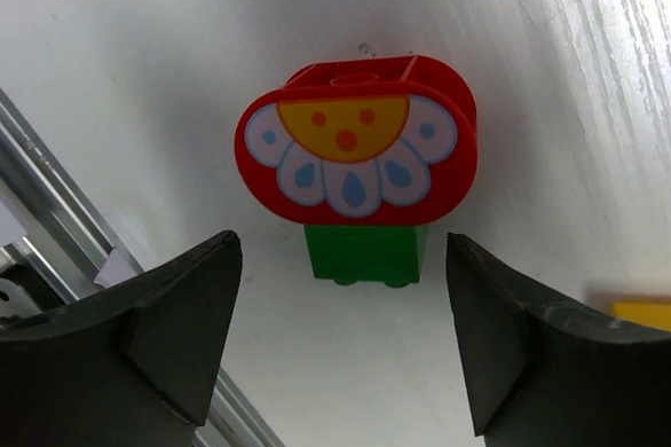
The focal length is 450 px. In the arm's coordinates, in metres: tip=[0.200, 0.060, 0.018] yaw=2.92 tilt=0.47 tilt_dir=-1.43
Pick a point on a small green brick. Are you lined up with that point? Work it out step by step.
Small green brick: at (347, 253)
Going straight down, the gripper lands at: (341, 242)
Offset right in the image ≈ 0.005 m
Offset up in the image ≈ 0.008 m (measured in the arm's xy plane; from this camera angle, the point appears below the landing spot)
Image right, in the arm's axes = (cos(yaw), sin(yaw)) = (cos(2.92), sin(2.92)) = (-0.976, 0.220)
Image up, in the arm's axes = (-sin(yaw), cos(yaw)) = (-0.220, -0.976)
Move = offset right * image right + offset up * image up = 0.005 * (-0.976, 0.220) + 0.008 * (-0.220, -0.976) = (-0.007, -0.007) m
Target = tip + move = (0.200, 0.060) + (-0.007, -0.007) = (0.193, 0.053) m
Distance to move = sqrt((-0.007)^2 + (-0.007)^2) = 0.010 m
Lined up (within 0.02 m)? 0.010 < 0.02, so yes
